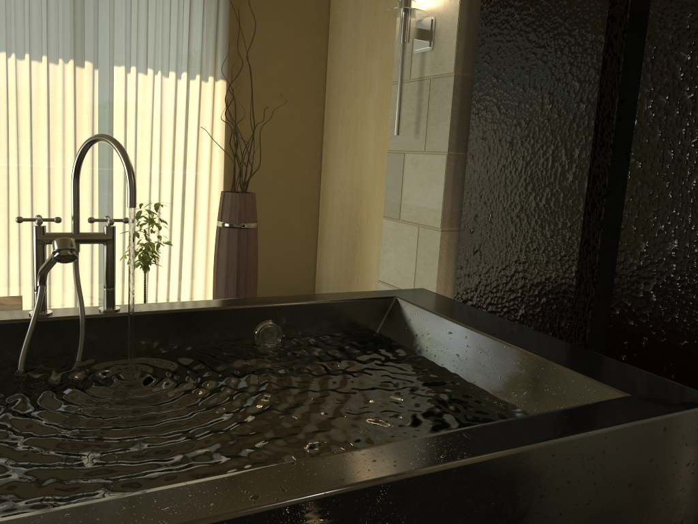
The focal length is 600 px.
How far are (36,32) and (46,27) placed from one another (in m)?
0.06

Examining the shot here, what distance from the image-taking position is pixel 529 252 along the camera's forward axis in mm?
2062

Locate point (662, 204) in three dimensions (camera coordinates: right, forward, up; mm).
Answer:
(845, 1630, 131)

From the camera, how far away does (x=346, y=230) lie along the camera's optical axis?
3.90m

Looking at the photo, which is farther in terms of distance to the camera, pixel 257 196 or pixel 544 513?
pixel 257 196

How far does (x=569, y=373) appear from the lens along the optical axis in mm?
1351

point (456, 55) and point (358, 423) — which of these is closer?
point (358, 423)

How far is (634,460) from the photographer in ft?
3.63

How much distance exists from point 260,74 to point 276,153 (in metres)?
0.51

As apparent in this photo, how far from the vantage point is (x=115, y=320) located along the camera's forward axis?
1.58 meters

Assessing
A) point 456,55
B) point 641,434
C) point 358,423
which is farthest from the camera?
point 456,55

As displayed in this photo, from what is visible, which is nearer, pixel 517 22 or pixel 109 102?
pixel 517 22

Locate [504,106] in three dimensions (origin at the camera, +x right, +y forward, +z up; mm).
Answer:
(554, 2159, 521)

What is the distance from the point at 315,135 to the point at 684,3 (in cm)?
281

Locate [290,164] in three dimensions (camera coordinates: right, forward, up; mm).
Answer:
(-395, 4101, 601)

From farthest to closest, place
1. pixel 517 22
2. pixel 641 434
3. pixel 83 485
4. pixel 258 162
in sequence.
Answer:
pixel 258 162, pixel 517 22, pixel 641 434, pixel 83 485

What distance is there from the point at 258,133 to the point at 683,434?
10.7 feet

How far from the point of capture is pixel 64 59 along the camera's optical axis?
3.34 metres

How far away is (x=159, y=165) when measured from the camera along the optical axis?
12.0 feet

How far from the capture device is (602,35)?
1.79m

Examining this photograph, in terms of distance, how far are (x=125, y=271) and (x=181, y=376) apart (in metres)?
2.38

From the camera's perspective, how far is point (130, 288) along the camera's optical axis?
1408 millimetres

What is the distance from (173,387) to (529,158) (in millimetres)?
1370
